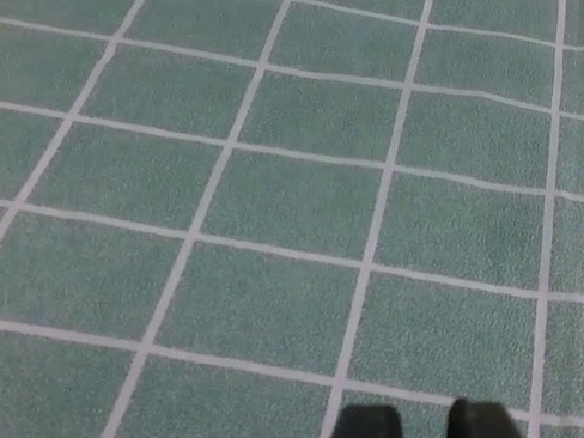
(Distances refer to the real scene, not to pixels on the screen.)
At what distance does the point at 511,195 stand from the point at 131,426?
130 millimetres

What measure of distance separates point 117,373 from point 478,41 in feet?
0.590

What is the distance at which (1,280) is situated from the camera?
281 mm

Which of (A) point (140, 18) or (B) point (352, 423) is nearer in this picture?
(B) point (352, 423)

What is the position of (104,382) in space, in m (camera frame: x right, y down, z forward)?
(-0.044, 0.038, 0.260)

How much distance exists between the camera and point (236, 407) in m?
0.256

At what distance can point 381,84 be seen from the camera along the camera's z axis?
348 millimetres

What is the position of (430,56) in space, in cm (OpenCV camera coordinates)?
(4.7, -5.5, 36.1)

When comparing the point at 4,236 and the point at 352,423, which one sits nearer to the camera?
the point at 352,423

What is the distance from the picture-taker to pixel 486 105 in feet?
1.125

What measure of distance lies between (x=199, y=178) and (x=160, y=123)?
28 mm

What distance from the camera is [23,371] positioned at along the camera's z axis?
26.1cm

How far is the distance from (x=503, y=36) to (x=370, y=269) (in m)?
0.124

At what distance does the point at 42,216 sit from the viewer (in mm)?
299

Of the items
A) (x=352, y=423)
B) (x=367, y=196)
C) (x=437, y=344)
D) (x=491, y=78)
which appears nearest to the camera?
(x=352, y=423)

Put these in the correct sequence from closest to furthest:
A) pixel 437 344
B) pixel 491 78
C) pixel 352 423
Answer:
pixel 352 423
pixel 437 344
pixel 491 78

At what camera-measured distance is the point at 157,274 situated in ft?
0.933

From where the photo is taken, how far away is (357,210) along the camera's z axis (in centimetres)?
30.6

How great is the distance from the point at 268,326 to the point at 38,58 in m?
0.131

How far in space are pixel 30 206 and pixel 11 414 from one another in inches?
2.68

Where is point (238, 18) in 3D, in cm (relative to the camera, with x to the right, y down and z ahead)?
(-1.8, -6.9, 37.1)

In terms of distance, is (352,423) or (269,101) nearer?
(352,423)

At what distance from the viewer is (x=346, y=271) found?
0.289 metres
